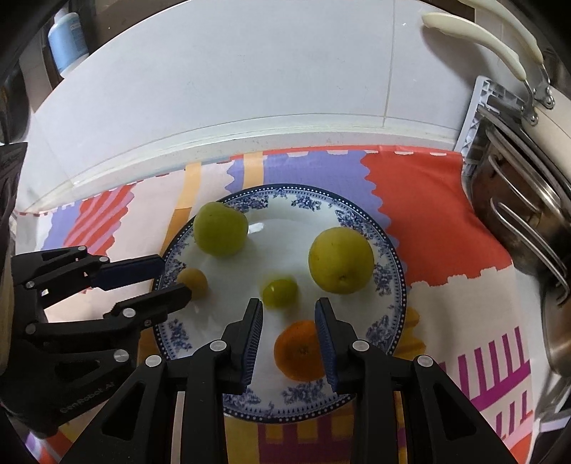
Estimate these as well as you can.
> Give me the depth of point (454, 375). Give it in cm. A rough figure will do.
Approximately 12 cm.
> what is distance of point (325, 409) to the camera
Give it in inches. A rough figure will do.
It's about 4 in away.
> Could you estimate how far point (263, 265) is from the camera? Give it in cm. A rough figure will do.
Somewhere near 19 cm.
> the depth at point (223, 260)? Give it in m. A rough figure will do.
It's 0.20 m away.
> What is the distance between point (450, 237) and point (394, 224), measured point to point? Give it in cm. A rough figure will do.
It's about 7 cm.
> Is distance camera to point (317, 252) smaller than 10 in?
yes
